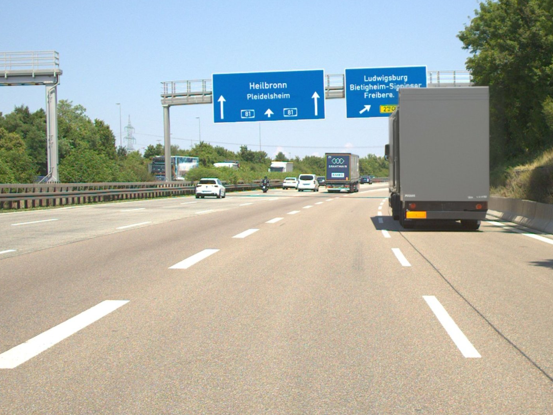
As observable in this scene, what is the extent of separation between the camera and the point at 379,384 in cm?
1025

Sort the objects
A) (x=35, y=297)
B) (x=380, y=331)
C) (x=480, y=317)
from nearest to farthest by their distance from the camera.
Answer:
(x=380, y=331) → (x=480, y=317) → (x=35, y=297)

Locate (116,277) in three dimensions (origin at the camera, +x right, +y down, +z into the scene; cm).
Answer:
(-242, 105, 2042)

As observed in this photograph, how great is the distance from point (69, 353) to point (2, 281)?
7.98 m

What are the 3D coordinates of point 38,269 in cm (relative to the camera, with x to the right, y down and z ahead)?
(-386, 99, 2188)

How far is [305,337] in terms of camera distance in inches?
517

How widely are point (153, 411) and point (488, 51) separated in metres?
61.4

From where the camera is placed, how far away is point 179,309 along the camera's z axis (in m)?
15.7

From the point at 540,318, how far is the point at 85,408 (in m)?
7.40

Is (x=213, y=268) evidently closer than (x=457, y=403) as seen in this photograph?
No

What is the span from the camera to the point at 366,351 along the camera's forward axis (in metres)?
12.3

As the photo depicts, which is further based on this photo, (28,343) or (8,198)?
(8,198)

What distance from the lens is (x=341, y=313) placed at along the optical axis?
15.5 meters

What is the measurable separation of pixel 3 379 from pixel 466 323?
594 cm

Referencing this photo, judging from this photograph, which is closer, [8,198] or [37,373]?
[37,373]

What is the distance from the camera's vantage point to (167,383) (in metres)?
10.2

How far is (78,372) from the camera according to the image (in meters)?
10.7

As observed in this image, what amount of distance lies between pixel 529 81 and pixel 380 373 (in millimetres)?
55077

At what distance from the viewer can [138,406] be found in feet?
30.1

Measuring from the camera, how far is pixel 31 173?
2593 inches

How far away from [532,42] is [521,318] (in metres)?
48.6

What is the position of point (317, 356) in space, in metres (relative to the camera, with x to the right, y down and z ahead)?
(0.36, 1.32, 11.99)

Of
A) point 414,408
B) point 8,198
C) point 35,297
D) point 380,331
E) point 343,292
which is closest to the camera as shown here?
point 414,408
